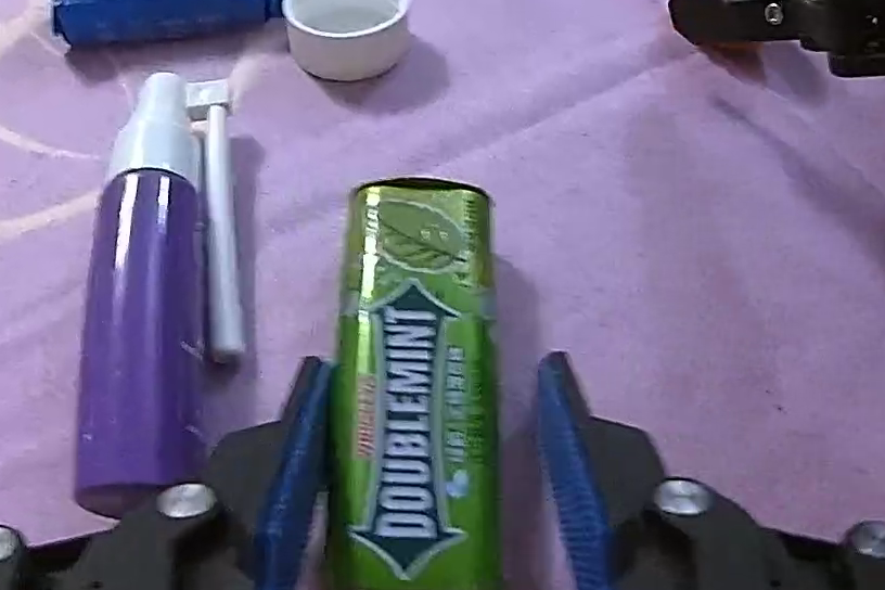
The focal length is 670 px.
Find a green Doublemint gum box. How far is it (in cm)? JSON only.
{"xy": [415, 387], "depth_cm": 11.1}
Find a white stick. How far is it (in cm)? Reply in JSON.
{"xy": [221, 234], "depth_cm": 14.6}
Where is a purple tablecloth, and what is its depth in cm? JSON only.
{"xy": [723, 246], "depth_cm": 15.9}
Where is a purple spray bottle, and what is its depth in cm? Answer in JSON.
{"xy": [142, 302], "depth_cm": 11.8}
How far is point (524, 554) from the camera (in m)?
0.112
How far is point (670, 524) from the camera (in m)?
0.072
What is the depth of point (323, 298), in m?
0.147
